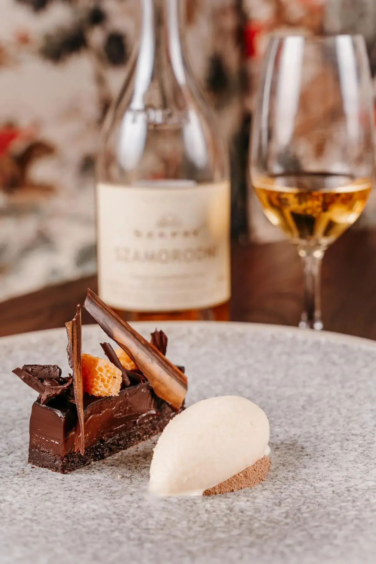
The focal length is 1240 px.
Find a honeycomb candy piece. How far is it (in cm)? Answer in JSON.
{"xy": [100, 376], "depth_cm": 52.6}
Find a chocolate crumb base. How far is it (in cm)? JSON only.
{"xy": [100, 447], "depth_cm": 53.0}
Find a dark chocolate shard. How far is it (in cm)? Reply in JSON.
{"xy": [76, 374], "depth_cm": 51.6}
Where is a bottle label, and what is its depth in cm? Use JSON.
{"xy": [164, 244], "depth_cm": 73.3}
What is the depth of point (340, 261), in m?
0.970
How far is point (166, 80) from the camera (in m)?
0.782
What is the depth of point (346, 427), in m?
0.545
